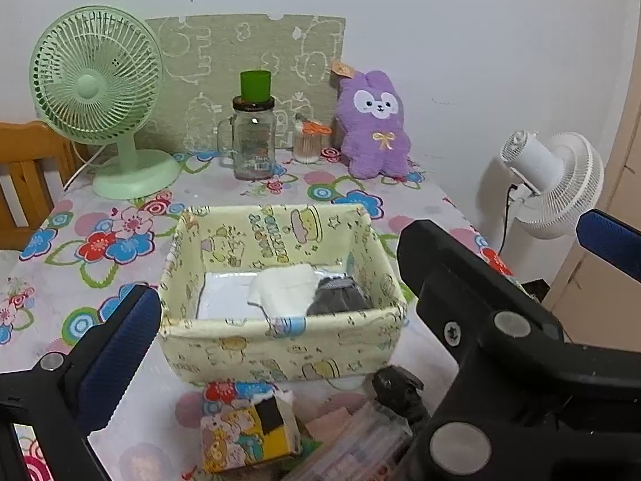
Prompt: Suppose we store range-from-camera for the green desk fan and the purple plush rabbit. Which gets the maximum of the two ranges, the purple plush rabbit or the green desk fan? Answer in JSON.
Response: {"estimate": "the purple plush rabbit"}

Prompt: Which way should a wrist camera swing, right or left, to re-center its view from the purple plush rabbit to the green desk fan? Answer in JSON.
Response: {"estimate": "left"}

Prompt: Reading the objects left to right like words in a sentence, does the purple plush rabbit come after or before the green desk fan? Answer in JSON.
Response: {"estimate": "after"}

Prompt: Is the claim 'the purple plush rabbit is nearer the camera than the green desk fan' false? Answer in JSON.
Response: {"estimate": "yes"}

